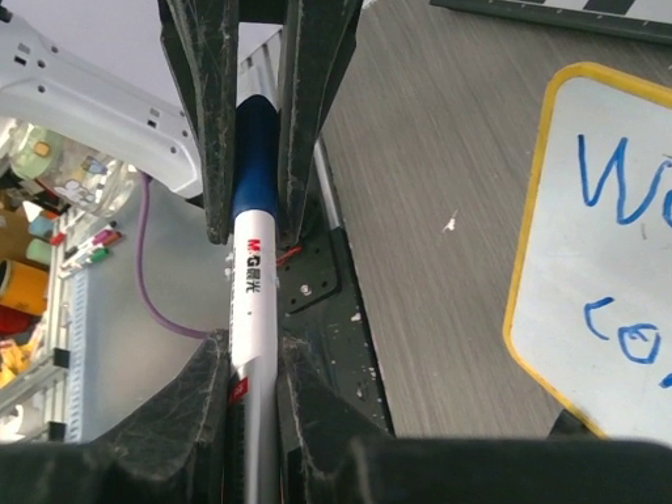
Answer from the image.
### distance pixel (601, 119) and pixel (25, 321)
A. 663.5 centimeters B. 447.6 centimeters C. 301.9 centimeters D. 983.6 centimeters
C

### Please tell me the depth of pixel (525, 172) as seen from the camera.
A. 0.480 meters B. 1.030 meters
A

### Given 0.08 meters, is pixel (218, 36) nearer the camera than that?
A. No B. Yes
A

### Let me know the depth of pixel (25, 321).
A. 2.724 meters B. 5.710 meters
A

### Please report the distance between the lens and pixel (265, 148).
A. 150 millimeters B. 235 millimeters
A

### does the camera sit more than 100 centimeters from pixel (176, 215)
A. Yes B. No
B

